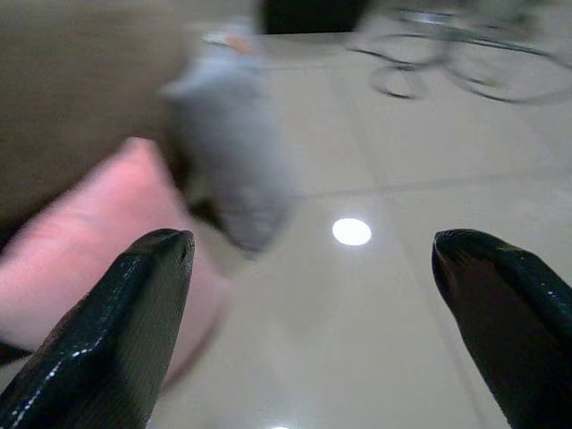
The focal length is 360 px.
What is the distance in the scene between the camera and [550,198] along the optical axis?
88.4cm

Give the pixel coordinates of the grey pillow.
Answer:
(227, 151)

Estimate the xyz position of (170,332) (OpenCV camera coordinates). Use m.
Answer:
(-0.026, 0.028, 0.084)

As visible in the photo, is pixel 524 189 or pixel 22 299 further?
pixel 524 189

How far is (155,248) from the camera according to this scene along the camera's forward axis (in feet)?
0.262

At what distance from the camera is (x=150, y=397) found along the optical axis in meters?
0.073

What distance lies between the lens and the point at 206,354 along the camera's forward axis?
642 millimetres

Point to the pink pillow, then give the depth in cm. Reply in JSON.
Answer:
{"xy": [89, 249], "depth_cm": 38.8}

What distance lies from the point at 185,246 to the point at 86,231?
1.140ft

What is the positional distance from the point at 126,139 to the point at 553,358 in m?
0.518

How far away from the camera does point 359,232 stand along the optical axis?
2.677ft

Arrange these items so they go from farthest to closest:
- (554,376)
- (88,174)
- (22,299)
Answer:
(88,174) → (22,299) → (554,376)

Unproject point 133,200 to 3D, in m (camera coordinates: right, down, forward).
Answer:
(-0.176, -0.013, 0.427)

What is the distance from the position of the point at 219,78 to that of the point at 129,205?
247 millimetres

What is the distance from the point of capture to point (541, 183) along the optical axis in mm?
913

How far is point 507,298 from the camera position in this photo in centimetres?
7.1

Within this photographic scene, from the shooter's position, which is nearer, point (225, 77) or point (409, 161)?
point (225, 77)

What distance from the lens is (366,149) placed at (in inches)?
38.12

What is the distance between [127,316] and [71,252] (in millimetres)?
371
